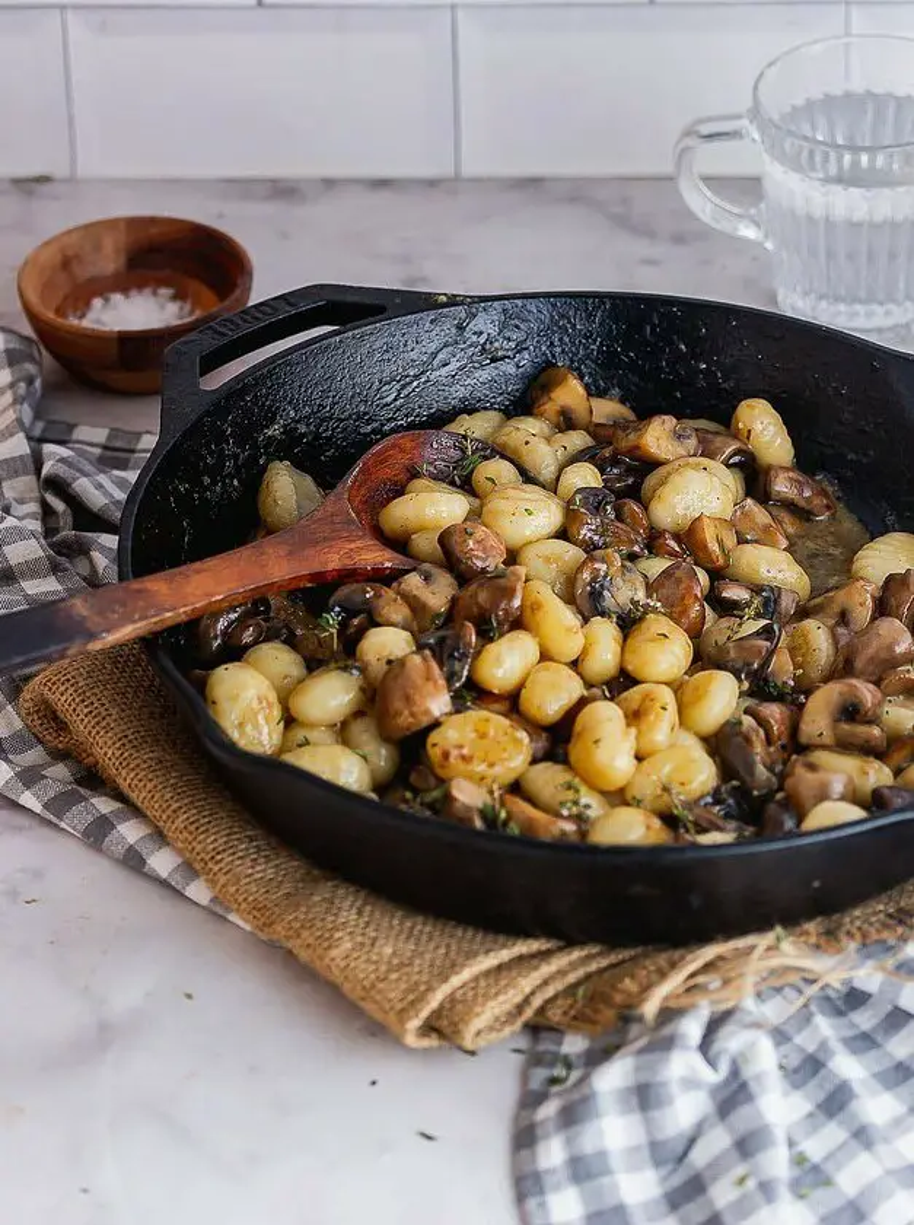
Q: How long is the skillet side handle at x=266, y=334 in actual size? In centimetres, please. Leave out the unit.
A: 10.9
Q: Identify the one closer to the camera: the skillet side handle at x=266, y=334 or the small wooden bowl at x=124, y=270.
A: skillet side handle
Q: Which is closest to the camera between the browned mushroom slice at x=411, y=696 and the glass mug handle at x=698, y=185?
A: browned mushroom slice
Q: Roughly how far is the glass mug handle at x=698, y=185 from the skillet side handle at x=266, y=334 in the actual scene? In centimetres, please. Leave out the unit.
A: 23.3
